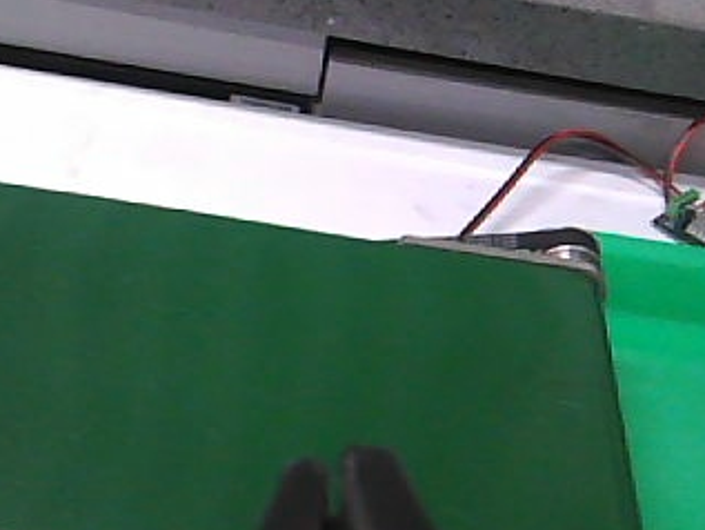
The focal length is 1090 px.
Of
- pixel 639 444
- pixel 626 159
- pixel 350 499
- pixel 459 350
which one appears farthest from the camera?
pixel 626 159

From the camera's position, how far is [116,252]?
1.260 ft

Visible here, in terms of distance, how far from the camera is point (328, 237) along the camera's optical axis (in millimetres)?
407

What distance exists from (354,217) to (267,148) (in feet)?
0.214

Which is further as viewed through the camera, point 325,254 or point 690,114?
point 690,114

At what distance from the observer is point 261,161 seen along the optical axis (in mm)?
551

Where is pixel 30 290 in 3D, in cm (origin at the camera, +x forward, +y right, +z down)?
(36.3, -10.7, 0.8)

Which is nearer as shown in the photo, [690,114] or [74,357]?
[74,357]

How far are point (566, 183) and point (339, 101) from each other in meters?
0.128

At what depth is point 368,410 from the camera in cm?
34.7

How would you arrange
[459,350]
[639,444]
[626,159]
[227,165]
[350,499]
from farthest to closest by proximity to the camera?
1. [626,159]
2. [227,165]
3. [639,444]
4. [459,350]
5. [350,499]

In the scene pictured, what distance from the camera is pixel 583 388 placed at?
0.369 metres

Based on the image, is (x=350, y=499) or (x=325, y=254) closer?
(x=350, y=499)

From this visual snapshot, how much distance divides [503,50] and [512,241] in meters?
0.149

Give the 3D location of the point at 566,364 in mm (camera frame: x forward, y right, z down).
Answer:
(376, 73, 34)

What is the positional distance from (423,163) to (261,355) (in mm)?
238

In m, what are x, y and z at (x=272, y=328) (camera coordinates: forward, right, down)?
(0.368, -0.027, 0.021)

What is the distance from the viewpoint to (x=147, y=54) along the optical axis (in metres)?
0.575

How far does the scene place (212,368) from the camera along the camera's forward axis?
350mm

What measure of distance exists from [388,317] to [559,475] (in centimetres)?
8.1

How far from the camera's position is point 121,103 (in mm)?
569

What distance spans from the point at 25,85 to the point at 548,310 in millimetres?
316

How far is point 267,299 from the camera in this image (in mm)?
379
